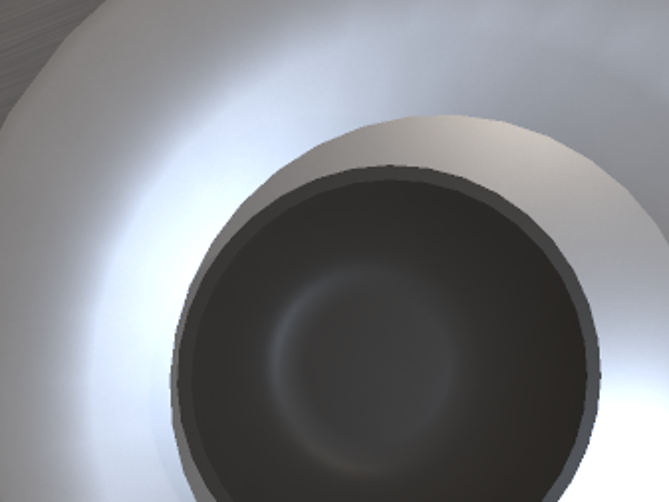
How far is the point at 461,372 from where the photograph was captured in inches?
7.43

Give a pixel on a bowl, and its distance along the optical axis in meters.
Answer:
[388,376], 0.187 meters

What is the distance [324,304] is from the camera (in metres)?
0.186

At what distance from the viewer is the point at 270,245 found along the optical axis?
0.566 ft

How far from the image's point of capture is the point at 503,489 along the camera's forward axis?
6.94 inches

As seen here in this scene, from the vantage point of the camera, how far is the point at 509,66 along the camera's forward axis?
191mm

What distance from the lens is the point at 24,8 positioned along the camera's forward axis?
191 mm
